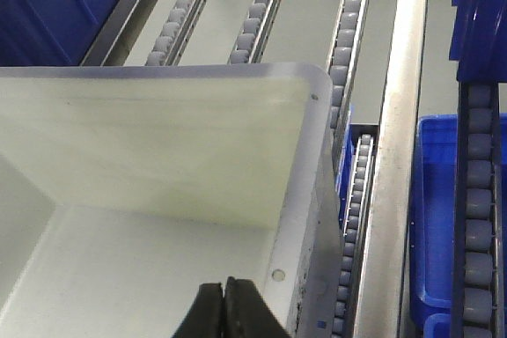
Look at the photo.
How far off are the gripper fingertips from the matching steel rail (mm)? Number only.
=> 373
